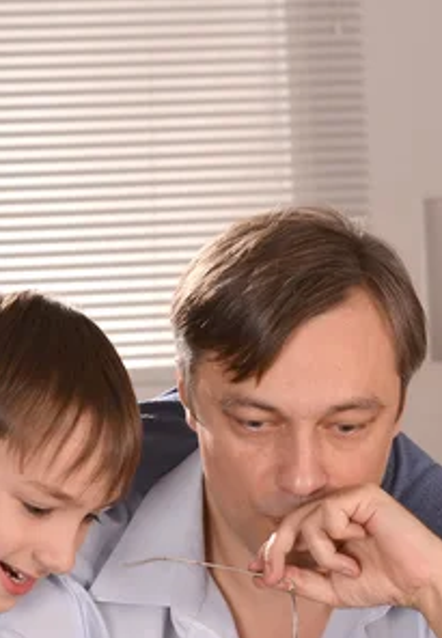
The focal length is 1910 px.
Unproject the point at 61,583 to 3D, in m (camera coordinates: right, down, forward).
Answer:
(-0.15, 0.25, 1.78)

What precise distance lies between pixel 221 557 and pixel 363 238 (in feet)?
1.15

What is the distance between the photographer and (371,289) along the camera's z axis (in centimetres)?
185

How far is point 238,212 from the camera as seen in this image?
15.8ft

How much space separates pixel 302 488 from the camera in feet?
5.77

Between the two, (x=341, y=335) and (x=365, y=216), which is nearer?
(x=341, y=335)

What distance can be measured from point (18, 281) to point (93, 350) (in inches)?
122

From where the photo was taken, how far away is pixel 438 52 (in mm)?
4721

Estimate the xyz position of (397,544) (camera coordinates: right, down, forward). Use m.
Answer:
(0.15, 0.20, 1.66)

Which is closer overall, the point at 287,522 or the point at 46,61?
the point at 287,522

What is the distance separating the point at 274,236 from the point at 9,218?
2.91 meters

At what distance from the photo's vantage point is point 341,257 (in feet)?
6.06

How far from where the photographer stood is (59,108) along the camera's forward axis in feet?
15.5

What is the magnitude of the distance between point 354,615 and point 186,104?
120 inches

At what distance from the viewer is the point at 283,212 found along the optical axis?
6.38 feet

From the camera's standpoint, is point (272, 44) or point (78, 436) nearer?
point (78, 436)

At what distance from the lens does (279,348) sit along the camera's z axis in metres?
1.77

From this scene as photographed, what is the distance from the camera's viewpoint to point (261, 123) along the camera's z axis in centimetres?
481

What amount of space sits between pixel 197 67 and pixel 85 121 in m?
0.31

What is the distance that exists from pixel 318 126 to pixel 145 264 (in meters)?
0.54

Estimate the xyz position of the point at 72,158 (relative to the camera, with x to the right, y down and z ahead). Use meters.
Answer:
(-0.36, -0.39, 4.74)
